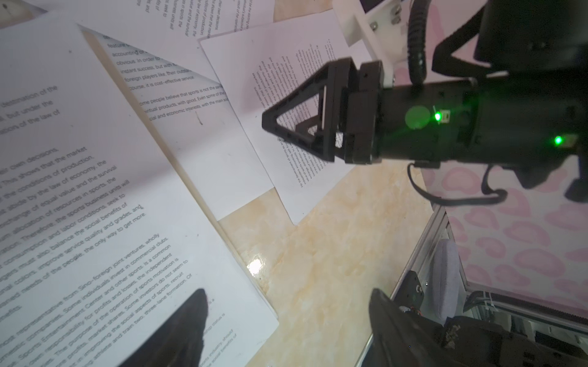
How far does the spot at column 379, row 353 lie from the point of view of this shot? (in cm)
8.5 cm.

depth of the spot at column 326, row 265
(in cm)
28.7 cm.

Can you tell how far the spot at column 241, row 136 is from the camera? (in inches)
8.8 in.

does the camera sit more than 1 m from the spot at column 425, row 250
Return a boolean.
False

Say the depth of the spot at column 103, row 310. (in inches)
6.1 in.

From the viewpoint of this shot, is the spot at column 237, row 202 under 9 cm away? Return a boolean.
False

